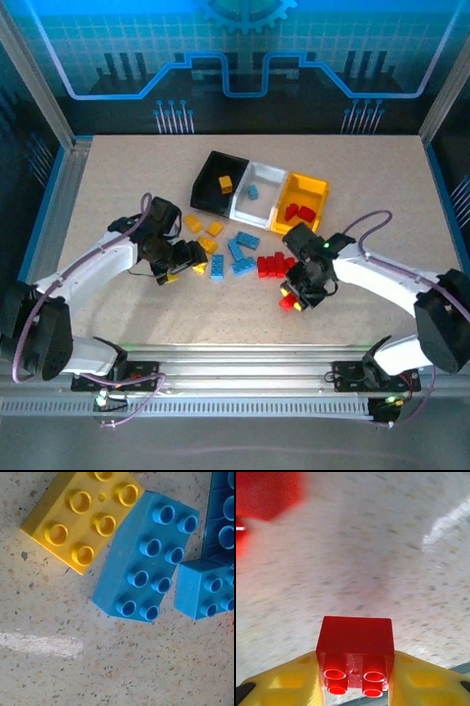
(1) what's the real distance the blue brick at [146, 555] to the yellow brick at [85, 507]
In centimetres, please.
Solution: 4.0 centimeters
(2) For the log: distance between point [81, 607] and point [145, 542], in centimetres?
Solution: 5.1 centimeters
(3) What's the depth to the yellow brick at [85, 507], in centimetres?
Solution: 13.3 centimeters
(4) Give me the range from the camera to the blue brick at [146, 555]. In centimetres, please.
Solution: 15.7 centimeters
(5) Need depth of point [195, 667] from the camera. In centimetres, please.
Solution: 24.8 centimeters
